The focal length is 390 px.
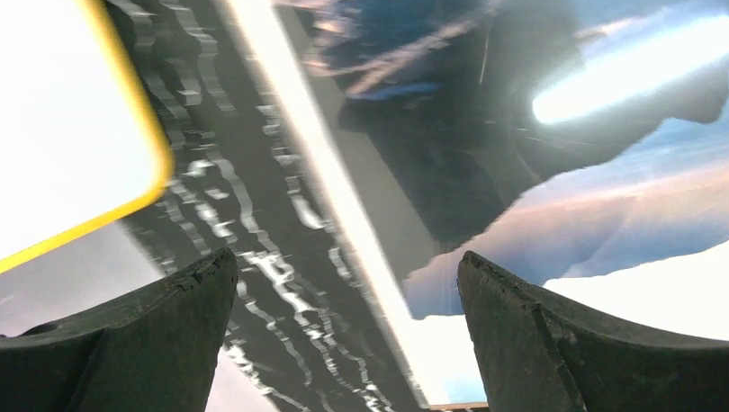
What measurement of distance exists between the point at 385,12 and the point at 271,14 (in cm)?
5.7

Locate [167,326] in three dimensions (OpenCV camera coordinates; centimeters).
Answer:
(-4.7, 2.9, 9.1)

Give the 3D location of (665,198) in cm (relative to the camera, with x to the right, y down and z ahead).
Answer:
(14.8, -0.4, 19.4)

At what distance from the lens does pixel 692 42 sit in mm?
161

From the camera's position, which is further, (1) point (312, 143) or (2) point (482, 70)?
(1) point (312, 143)

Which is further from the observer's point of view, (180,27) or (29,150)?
(180,27)

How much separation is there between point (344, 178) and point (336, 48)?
7.2 cm

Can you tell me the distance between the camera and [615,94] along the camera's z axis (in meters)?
0.176

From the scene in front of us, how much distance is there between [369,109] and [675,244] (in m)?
0.173

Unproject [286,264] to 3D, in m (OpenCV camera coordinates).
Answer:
(-0.055, 0.042, 0.272)

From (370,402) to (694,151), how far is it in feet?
0.934

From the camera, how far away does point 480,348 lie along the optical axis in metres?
0.123

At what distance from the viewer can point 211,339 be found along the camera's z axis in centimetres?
12.0

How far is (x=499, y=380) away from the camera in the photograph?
0.108 meters

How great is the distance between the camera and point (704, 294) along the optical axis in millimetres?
214

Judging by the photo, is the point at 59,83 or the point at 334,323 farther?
the point at 334,323

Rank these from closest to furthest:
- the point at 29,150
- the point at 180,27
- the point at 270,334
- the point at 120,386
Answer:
the point at 120,386, the point at 29,150, the point at 180,27, the point at 270,334

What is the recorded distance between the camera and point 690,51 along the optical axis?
0.163 m

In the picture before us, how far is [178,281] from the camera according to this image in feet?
0.341

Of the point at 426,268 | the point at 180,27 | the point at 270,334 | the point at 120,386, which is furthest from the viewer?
the point at 270,334

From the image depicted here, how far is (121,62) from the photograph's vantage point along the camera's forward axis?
0.660 ft

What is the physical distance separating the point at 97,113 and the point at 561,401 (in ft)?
0.762

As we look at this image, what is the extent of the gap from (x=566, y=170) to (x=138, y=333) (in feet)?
0.639
